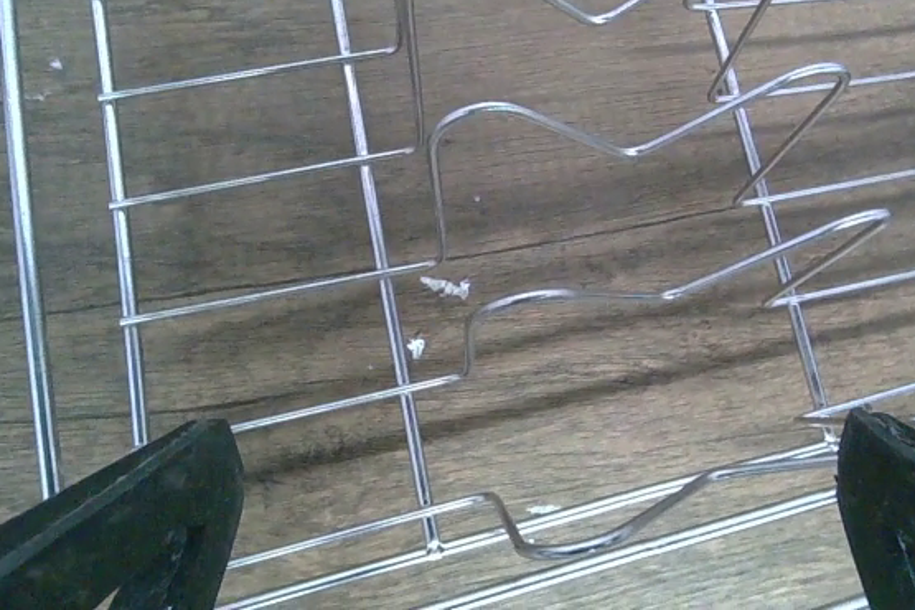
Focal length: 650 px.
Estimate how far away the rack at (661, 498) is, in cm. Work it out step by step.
Real span ~ 25.0 cm
Edge pixels: (111, 214), (897, 214)
Span in the image = 897 - 111 = 786 px
Depth = focal length * real span / span in the image = 650 * 25.0 / 786 = 20.7 cm
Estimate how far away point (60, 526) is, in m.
0.062
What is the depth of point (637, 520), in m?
0.190
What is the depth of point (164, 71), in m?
0.195
